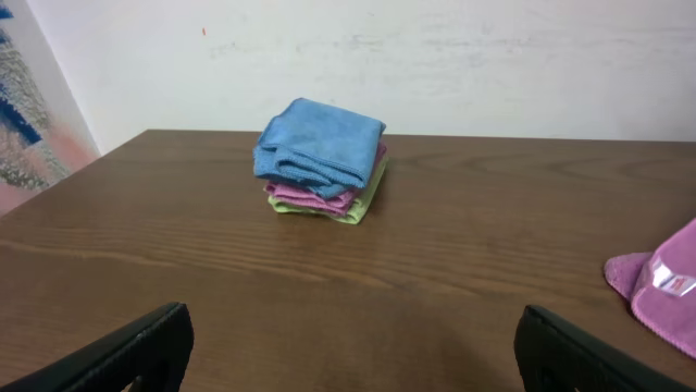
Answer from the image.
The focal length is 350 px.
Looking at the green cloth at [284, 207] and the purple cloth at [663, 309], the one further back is the green cloth.
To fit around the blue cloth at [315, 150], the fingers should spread thirteen centimetres.
